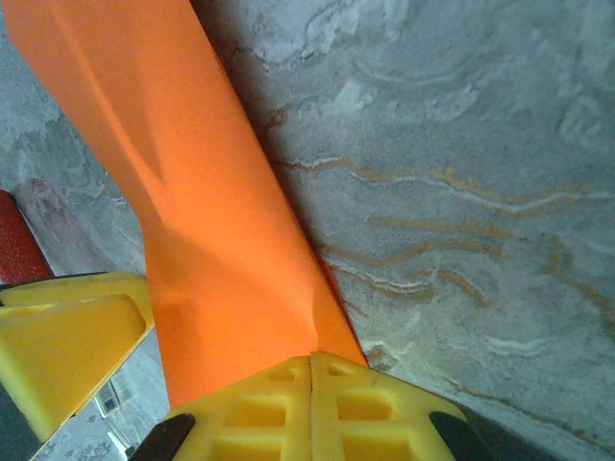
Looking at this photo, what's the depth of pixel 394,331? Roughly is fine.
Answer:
Pixel 394,331 sits about 71mm away.
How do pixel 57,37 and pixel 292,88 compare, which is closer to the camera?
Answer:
Pixel 292,88.
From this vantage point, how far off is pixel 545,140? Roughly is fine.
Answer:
It's 43mm away.
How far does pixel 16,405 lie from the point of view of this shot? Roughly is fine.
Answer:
The depth is 99mm.
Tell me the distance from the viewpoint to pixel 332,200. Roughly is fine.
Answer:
It's about 70mm away.
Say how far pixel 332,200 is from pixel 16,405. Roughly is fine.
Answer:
That's roughly 102mm.
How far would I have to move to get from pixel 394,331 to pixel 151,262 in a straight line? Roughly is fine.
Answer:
Roughly 106mm in a straight line.
